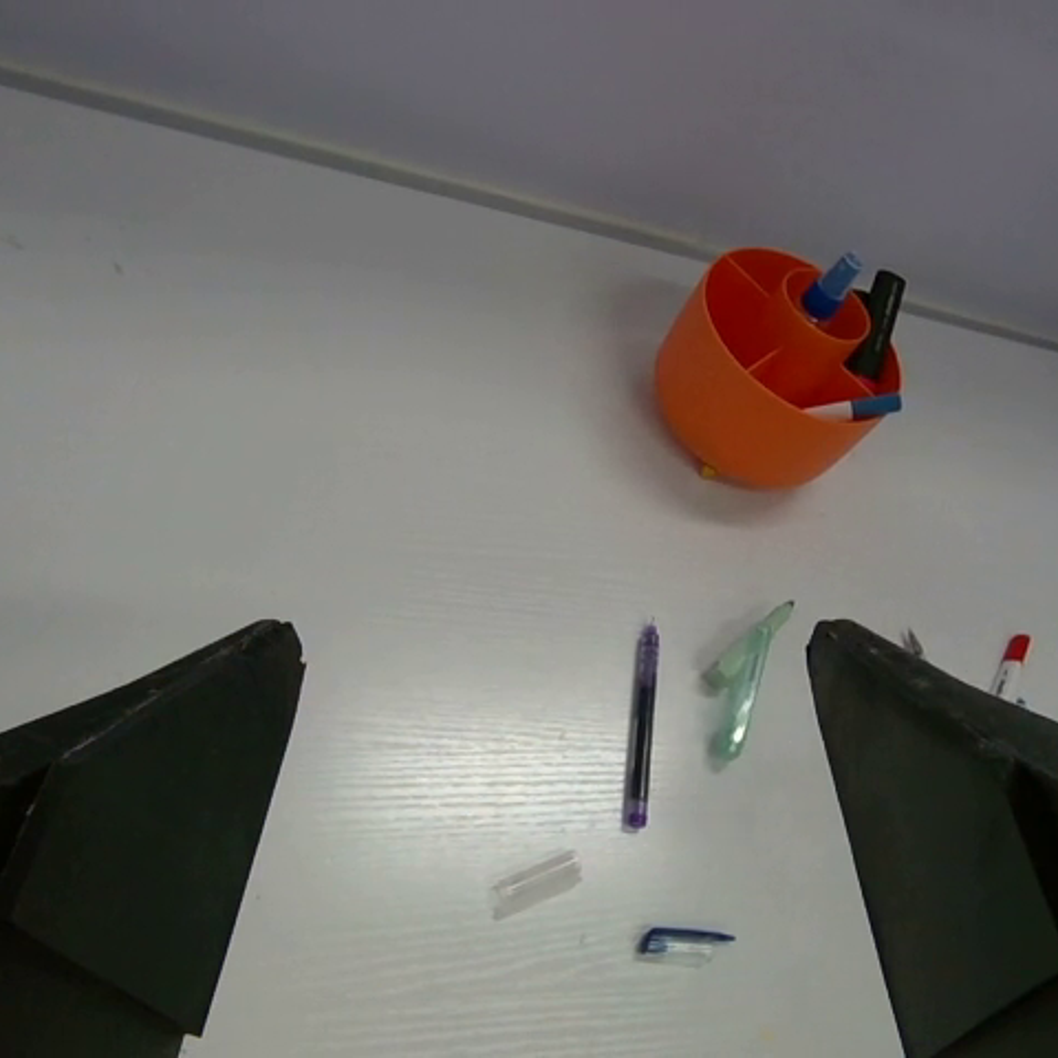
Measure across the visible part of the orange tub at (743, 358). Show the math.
Physical size ~ 13.3 cm
Opposite edges: (684, 309), (855, 440)
Apparent size = sqrt((855 - 684)**2 + (440 - 309)**2) = 215 px
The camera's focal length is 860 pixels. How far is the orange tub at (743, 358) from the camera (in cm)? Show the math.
Depth = focal length * physical size / apparent size = 860 * 13.3 / 215 = 53.2 cm
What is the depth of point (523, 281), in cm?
61.1
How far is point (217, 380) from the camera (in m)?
0.473
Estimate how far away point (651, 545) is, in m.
0.529
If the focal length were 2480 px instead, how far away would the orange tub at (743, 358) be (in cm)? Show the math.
Depth = focal length * physical size / apparent size = 2480 * 13.3 / 215 = 153.4 cm
